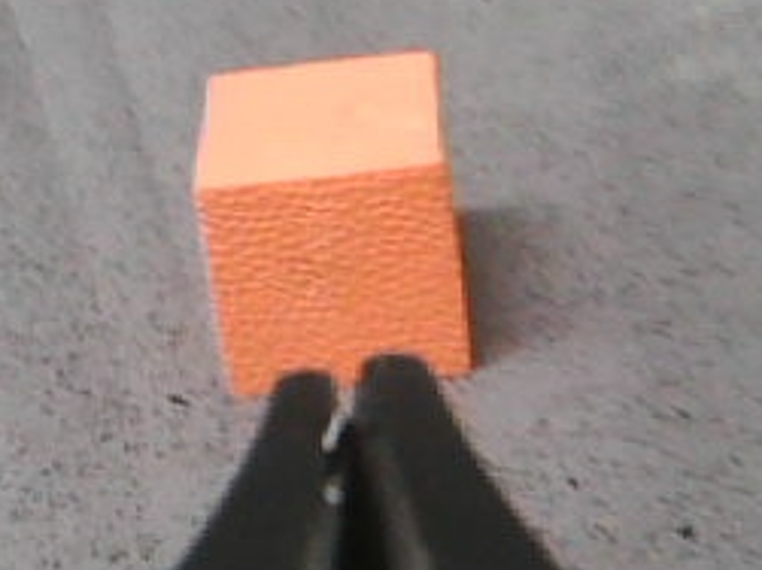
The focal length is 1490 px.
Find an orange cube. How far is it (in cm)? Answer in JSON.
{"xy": [326, 165], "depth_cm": 33.8}
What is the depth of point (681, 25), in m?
0.532
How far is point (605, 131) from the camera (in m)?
0.465
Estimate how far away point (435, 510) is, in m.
0.089
